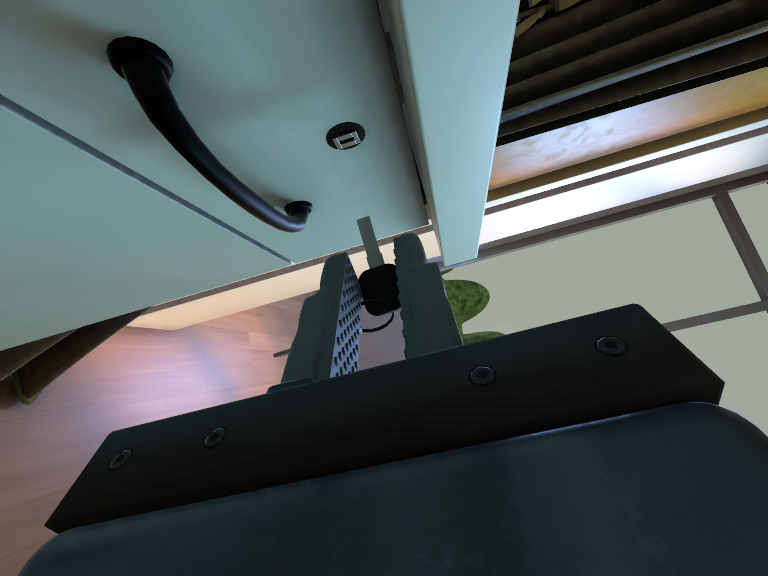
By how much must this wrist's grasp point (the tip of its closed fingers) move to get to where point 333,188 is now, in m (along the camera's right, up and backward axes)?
(-0.027, 0.049, -0.058)

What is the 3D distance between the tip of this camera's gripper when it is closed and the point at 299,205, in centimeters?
8.9

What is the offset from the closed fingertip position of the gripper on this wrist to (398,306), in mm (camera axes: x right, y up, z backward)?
(9, -18, 4)

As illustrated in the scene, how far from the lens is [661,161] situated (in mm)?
576

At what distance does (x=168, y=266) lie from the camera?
0.874 ft

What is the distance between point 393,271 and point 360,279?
0.01m

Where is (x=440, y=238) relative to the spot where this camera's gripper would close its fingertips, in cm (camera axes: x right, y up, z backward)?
(4.2, 2.3, -9.0)

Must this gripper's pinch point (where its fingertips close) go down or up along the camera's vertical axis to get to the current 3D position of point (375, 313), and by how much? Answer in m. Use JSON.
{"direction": "down", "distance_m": 0.021}

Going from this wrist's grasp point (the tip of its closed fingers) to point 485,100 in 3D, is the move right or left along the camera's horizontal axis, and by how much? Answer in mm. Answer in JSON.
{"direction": "right", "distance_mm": 37}

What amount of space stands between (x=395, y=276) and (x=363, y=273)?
1.4cm

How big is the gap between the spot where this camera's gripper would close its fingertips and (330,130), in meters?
0.07

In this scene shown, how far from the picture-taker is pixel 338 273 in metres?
0.14

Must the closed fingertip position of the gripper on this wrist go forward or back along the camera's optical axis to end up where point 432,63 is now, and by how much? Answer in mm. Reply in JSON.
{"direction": "back", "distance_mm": 55}

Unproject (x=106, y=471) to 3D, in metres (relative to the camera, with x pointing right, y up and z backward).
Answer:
(-0.053, -0.035, -0.069)

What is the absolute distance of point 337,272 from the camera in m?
0.14

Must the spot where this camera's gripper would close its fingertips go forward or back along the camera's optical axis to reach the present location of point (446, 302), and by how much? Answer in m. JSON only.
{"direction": "back", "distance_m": 0.054}

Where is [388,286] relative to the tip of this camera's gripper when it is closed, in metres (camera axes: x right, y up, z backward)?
(0.005, -0.010, 0.002)

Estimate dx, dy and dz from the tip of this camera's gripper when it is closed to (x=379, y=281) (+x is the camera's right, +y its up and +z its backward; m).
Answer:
(0.001, -0.008, 0.001)

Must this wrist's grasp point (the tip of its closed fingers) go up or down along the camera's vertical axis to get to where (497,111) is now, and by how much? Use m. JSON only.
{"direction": "up", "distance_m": 0.052}

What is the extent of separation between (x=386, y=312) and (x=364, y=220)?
4.3 cm
